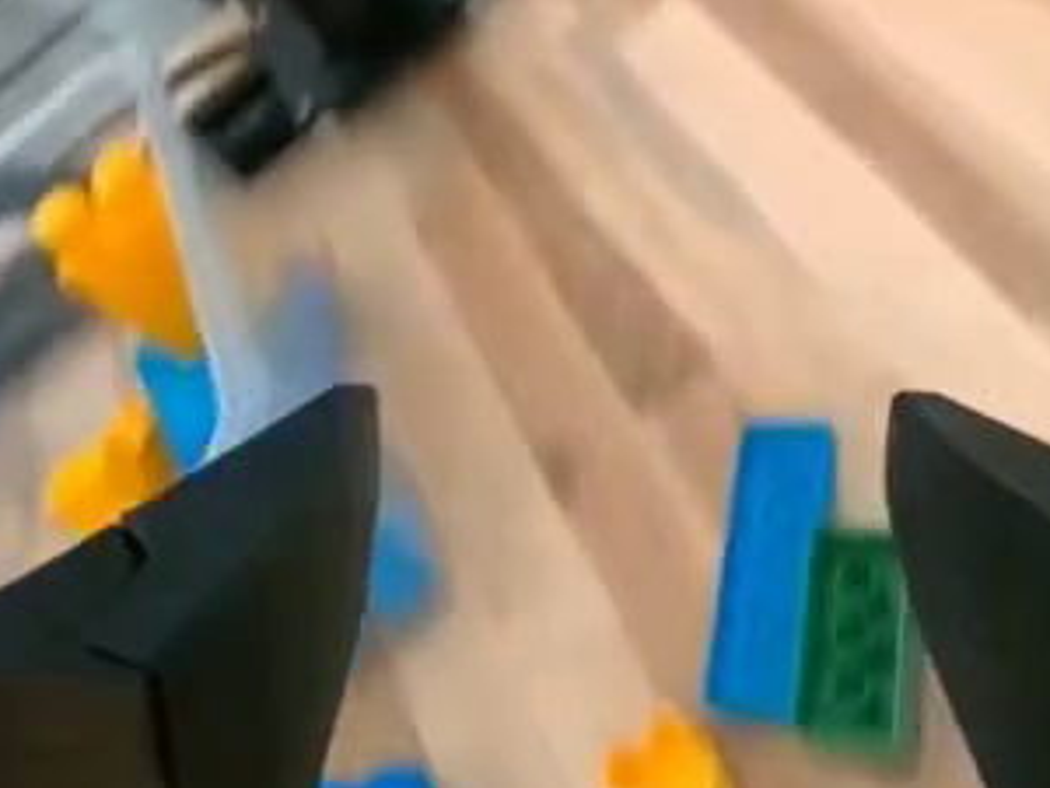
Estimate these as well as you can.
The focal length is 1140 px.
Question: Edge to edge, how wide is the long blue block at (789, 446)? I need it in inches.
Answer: 1 inch

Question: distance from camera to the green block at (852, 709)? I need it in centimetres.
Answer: 33 centimetres

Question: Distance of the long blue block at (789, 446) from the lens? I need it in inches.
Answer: 15 inches

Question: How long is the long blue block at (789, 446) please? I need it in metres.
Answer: 0.10 metres

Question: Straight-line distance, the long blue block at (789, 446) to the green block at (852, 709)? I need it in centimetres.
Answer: 9 centimetres

